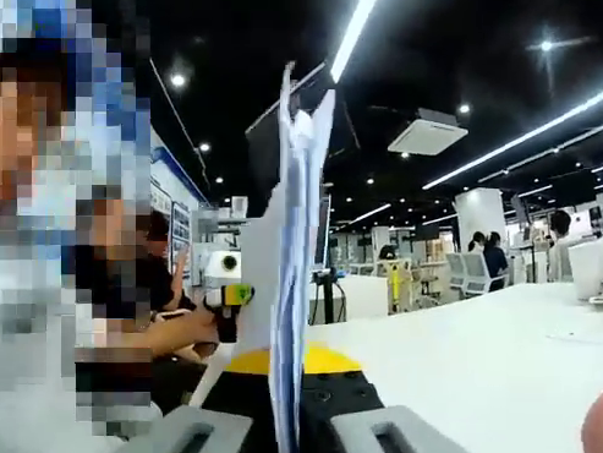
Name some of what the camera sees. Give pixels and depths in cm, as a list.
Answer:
- table [473, 361]: 28.4 cm

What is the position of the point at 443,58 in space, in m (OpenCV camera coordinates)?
(1.523, -1.779, 1.983)

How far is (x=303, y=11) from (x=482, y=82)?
2.243 metres

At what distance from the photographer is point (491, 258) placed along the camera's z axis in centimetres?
243.2

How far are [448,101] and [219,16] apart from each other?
9.300 ft

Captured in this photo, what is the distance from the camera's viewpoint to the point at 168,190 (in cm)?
322.3

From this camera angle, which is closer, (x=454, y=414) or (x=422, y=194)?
(x=454, y=414)

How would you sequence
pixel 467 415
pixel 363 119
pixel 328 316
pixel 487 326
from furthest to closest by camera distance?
pixel 363 119 → pixel 328 316 → pixel 487 326 → pixel 467 415

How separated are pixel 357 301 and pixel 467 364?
1.864 m

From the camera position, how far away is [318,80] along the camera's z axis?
31.83 inches

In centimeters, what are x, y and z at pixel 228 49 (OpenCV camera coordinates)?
(-69.7, -173.9, 201.0)

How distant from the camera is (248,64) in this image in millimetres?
2247

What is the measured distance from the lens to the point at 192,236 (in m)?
4.383

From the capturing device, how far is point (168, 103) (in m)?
2.596

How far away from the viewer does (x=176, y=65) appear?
2.071m

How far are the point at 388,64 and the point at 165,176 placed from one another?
309.4cm

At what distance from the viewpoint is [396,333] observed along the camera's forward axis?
0.511 metres

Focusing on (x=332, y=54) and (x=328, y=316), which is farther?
(x=332, y=54)
